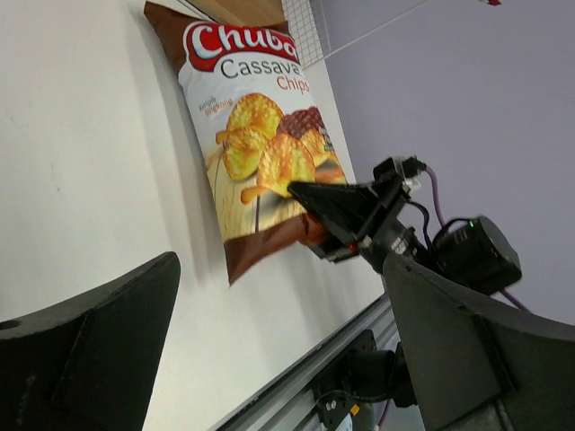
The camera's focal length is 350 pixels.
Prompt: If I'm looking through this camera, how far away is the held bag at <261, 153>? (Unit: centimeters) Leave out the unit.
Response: 31.5

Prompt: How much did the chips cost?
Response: Can't tell from the photo.

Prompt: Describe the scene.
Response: A wrist camera looks along a white surface, with dark gripper fingers at the left and right edges. Ahead, a black robotic gripper is at a brightly printed snack packet. A plain grey area fills the right side, and a metal rail runs along the surface's edge.

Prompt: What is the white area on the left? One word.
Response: Table

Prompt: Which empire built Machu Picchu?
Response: The Inca Empire.

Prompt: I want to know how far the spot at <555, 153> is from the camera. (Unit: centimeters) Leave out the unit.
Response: 60.7

